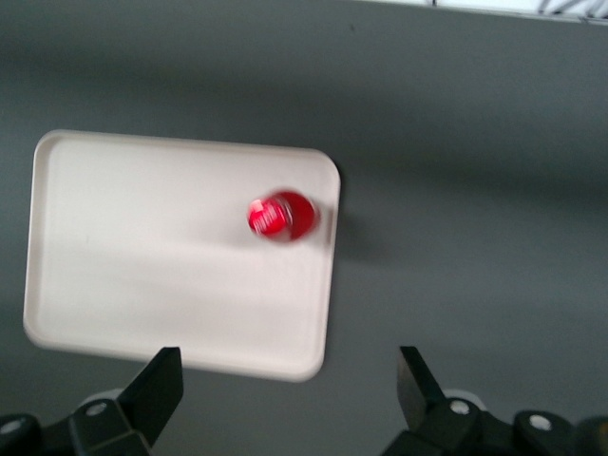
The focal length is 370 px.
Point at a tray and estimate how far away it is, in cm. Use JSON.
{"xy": [143, 256], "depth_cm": 44.7}
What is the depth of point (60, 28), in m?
0.446
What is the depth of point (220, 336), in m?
0.444
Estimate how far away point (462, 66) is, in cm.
41.6
